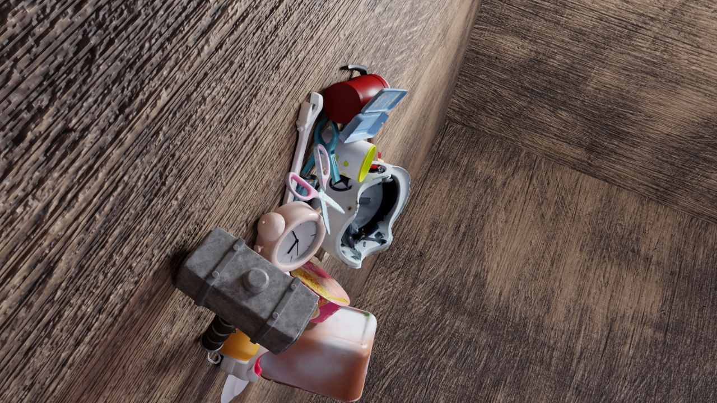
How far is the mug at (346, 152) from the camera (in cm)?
105.7
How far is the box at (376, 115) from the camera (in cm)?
99.8
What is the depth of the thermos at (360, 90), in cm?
102.3
